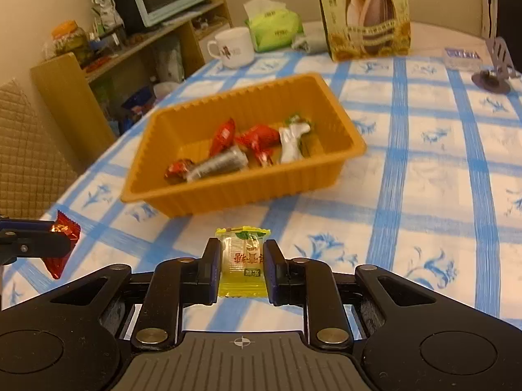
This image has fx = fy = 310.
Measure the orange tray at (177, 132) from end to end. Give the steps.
Real size ≈ 27.3 cm
Endpoints: (128, 173), (351, 121)
Size in pixels = √((351 − 128)² + (173 − 121)²) = 229 px
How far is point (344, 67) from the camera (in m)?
0.589
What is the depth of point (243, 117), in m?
0.477
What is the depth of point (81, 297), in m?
0.072
